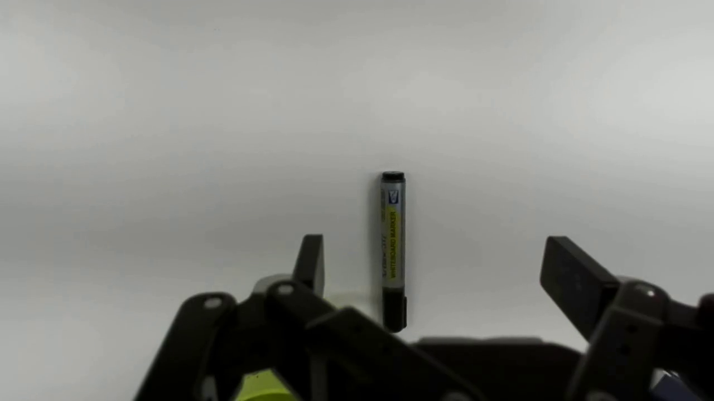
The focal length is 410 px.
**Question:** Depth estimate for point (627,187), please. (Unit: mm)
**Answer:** 335 millimeters

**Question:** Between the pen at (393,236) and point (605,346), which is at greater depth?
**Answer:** the pen at (393,236)

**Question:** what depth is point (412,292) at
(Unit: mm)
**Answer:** 336 millimeters

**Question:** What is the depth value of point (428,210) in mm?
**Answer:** 325 millimeters

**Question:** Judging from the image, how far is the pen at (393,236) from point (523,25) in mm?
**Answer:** 186 millimeters

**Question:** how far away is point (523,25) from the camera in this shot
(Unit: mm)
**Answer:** 305 millimeters

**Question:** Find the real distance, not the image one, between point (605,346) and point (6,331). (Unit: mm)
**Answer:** 403 millimeters

